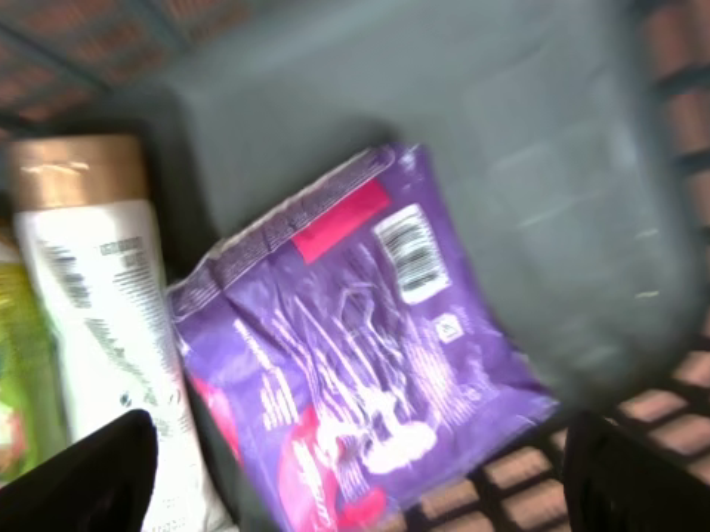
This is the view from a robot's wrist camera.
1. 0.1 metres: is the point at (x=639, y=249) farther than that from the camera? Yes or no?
Yes.
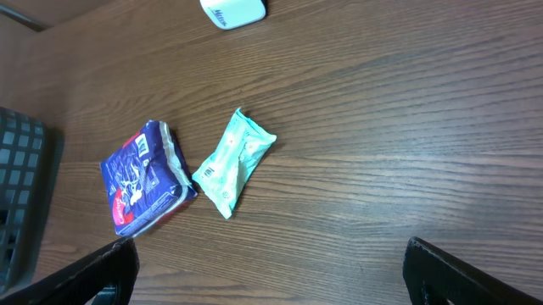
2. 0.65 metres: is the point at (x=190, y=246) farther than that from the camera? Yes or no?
No.
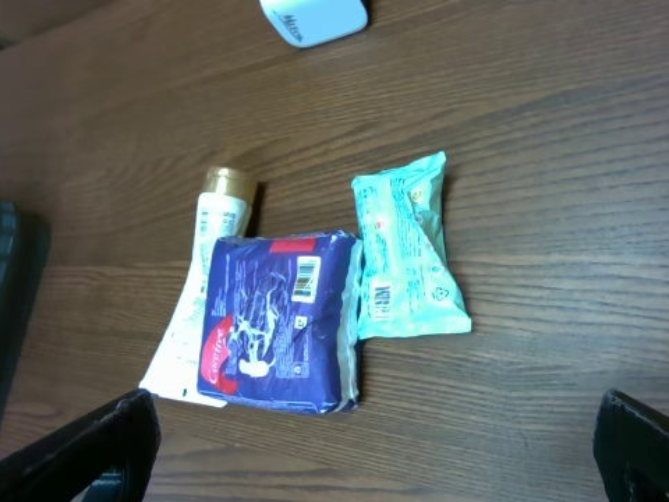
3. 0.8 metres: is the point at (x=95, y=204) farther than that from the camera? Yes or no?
No.
